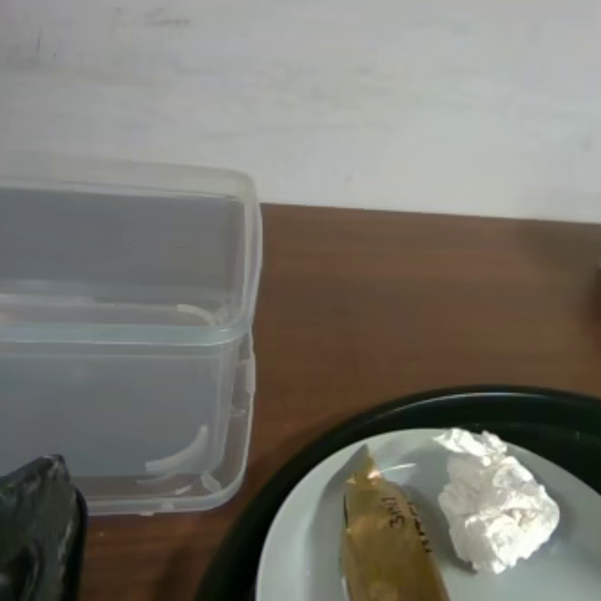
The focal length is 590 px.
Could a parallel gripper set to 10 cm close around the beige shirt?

I can't find the beige shirt in this picture.

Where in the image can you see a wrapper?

(x=382, y=538)

